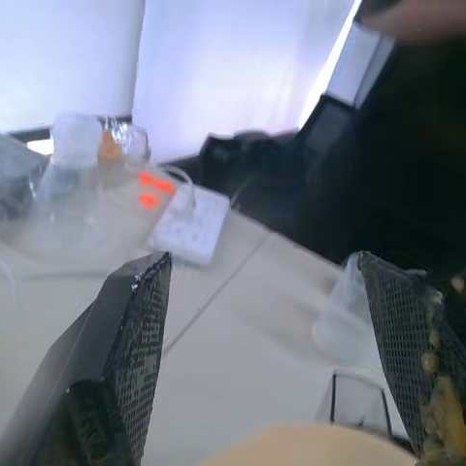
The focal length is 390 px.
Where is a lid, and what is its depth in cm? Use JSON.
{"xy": [77, 133], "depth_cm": 43.6}
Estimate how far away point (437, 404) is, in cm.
6.7
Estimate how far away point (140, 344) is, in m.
0.073
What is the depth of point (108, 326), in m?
0.065
